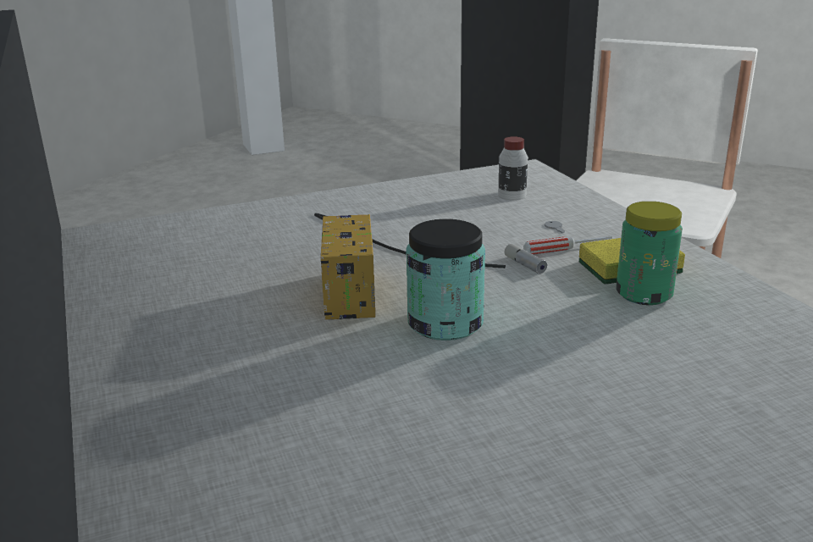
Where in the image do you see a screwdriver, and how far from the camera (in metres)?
[555, 244], 1.083 metres

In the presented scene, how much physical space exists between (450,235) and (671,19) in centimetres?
351.5

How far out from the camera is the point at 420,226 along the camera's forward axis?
884 mm

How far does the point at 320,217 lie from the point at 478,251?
413 mm

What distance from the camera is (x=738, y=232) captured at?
10.539 ft

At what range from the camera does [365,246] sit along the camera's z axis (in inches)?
36.24

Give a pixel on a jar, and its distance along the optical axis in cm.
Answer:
(649,252), 91.6 cm

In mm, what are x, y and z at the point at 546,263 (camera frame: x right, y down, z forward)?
(177, -9, 1030)

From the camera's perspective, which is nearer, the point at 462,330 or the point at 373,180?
the point at 462,330

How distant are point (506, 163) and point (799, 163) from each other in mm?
3186

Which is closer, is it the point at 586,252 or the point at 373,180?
the point at 586,252

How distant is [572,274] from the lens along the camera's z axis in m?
1.027

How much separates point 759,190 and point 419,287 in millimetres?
3204

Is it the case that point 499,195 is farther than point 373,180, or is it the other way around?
point 373,180

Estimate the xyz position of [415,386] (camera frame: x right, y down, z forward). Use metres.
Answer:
(0.009, 0.114, 0.804)

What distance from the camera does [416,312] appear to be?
88.1 cm

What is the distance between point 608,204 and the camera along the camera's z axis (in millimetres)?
1250

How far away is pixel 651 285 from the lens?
36.71 inches

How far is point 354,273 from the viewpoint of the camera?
90.8 centimetres
